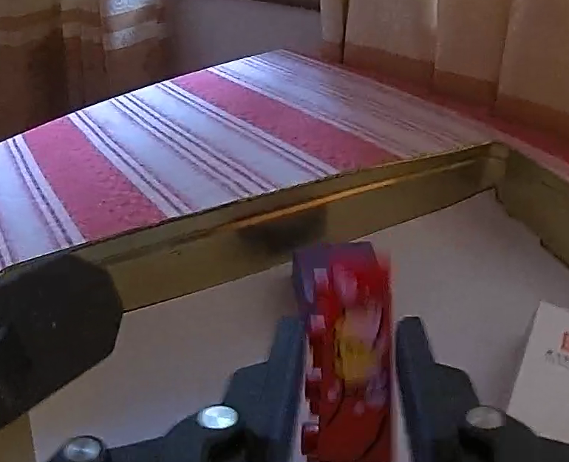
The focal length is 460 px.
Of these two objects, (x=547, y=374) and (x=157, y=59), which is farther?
(x=157, y=59)

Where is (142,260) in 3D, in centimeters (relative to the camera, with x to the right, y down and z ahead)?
(-6.2, 1.3, 19.0)

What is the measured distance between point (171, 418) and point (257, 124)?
27.1 cm

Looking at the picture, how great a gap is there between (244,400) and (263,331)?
0.113 meters

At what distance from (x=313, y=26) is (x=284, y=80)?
0.554ft

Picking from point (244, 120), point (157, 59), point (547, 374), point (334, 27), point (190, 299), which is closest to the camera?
point (547, 374)

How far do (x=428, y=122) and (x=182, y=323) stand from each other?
0.954 ft

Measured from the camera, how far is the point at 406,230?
250 millimetres

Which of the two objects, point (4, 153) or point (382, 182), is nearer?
point (382, 182)

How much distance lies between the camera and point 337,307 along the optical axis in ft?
0.354

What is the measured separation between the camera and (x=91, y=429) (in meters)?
0.159

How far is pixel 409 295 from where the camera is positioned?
0.215 m

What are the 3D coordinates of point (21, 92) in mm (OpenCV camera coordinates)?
(-634, -315, 912)

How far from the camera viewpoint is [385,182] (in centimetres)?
23.0

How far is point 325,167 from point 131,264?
0.176 meters

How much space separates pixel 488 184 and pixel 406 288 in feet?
0.329

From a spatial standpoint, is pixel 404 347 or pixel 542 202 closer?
pixel 404 347

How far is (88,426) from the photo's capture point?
0.159 meters

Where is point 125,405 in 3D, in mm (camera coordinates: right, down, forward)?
(-67, 71, 168)

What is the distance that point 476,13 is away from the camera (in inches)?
14.06

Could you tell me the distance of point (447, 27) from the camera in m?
0.386

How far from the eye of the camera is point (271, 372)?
0.096 meters

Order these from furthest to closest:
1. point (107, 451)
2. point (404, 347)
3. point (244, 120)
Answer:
point (244, 120) → point (404, 347) → point (107, 451)
